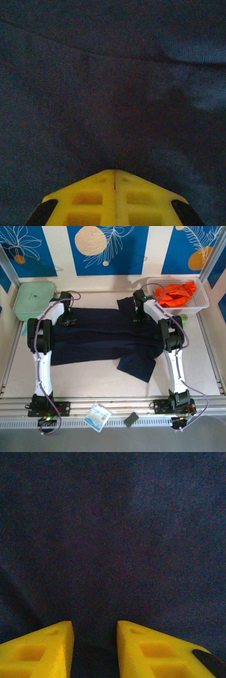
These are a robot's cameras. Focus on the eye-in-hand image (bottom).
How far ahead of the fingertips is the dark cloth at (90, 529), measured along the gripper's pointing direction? Around 0.9 cm forward.
